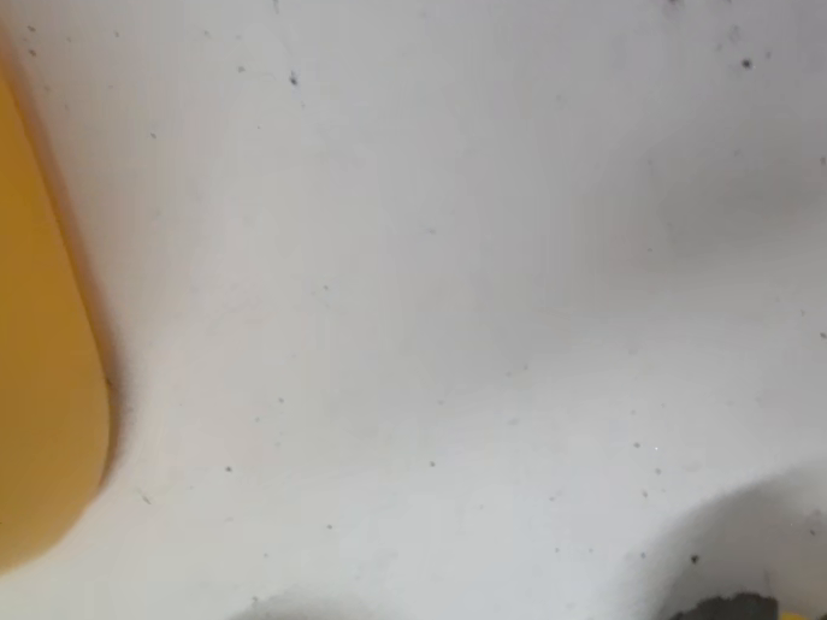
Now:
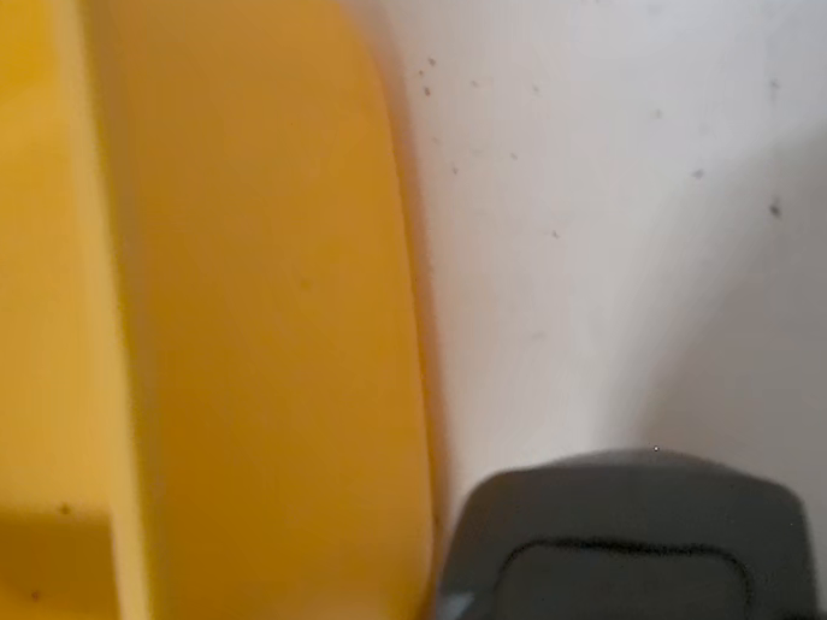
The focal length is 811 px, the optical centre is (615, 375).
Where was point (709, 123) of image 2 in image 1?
[240, 34]
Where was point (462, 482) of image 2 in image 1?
[123, 342]
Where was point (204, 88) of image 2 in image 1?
out of view
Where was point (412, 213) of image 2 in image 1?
[40, 147]
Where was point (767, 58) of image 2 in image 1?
out of view
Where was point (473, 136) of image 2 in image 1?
[77, 78]
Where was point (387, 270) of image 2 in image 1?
[20, 181]
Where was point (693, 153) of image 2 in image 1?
[235, 57]
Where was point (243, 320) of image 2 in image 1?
out of view
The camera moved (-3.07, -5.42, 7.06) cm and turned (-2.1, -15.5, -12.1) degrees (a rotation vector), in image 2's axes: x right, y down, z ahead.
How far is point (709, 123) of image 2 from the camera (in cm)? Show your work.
Same point in image 1: (240, 34)
Lens distortion: small, but non-square pixels can throw off triangulation
Depth by eye ~ 12.4 cm
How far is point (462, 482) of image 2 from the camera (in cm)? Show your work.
Same point in image 1: (123, 342)
Lens distortion: small
Corrected for the turn = (123, 342) rotated by (2.1, 15.5, 12.1) degrees = (402, 247)
Shift in y = 247 - 482 = -235 px
Pixels from centre = 247 - 375 = -128 px
Depth = (focal length * move down - pixels from centre * move ahead) / shift = (811 * (-5.42) - (-128) * 7.06) / (-235) = (-4395.62 - (-903.68)) / (-235) = -3491.94 / (-235) = 14.9 cm
